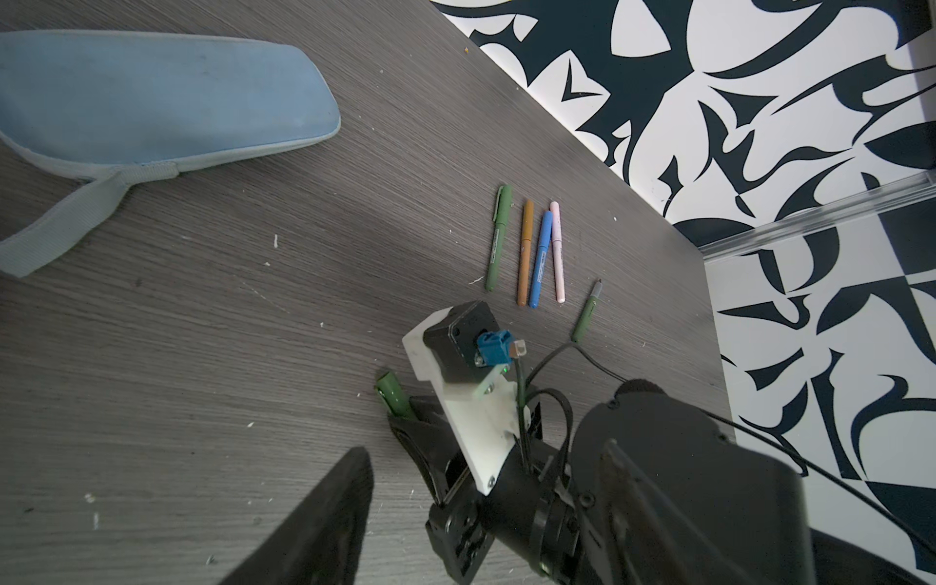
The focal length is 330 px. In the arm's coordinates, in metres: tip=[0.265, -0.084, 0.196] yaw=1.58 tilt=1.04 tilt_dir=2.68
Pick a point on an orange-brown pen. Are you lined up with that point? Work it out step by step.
Orange-brown pen: at (525, 253)
Spot straight below the gripper: (319, 446)
Gap right in the picture ~ 0.204 m
Gap up in the picture ~ 0.199 m
Picture right, in the arm's axes = (cos(yaw), sin(yaw)) = (cos(1.58), sin(1.58)) = (-0.009, 1.000)
Picture up, in the arm's axes = (-sin(yaw), cos(yaw)) = (-1.000, -0.009)
Move = gap right * picture right + gap up * picture up = 0.204 * (-0.009, 1.000) + 0.199 * (-1.000, -0.009) = (-0.201, 0.202) m
New position = tip + move = (0.265, -0.084) + (-0.201, 0.202) = (0.064, 0.118) m
Distance to move = sqrt((-0.201)**2 + 0.202**2) = 0.285 m
Lined up (within 0.02 m)? 0.285 >= 0.02, so no
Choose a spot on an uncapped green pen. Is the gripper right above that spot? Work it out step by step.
Uncapped green pen: at (586, 311)
Spot straight below the gripper: (319, 446)
Gap right in the picture ~ 0.323 m
Gap up in the picture ~ 0.152 m
Picture right, in the arm's axes = (cos(yaw), sin(yaw)) = (cos(1.58), sin(1.58)) = (-0.009, 1.000)
Picture up, in the arm's axes = (-sin(yaw), cos(yaw)) = (-1.000, -0.009)
Move = gap right * picture right + gap up * picture up = 0.323 * (-0.009, 1.000) + 0.152 * (-1.000, -0.009) = (-0.155, 0.322) m
New position = tip + move = (0.265, -0.084) + (-0.155, 0.322) = (0.110, 0.238) m
Distance to move = sqrt((-0.155)**2 + 0.322**2) = 0.357 m
Lined up (within 0.02 m)? 0.357 >= 0.02, so no
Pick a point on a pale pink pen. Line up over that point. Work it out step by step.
Pale pink pen: at (557, 252)
Spot straight below the gripper: (319, 446)
Gap right in the picture ~ 0.267 m
Gap up in the picture ~ 0.222 m
Picture right, in the arm's axes = (cos(yaw), sin(yaw)) = (cos(1.58), sin(1.58)) = (-0.009, 1.000)
Picture up, in the arm's axes = (-sin(yaw), cos(yaw)) = (-1.000, -0.009)
Move = gap right * picture right + gap up * picture up = 0.267 * (-0.009, 1.000) + 0.222 * (-1.000, -0.009) = (-0.224, 0.265) m
New position = tip + move = (0.265, -0.084) + (-0.224, 0.265) = (0.041, 0.181) m
Distance to move = sqrt((-0.224)**2 + 0.265**2) = 0.347 m
Already lined up (within 0.02 m)? 0.347 >= 0.02, so no
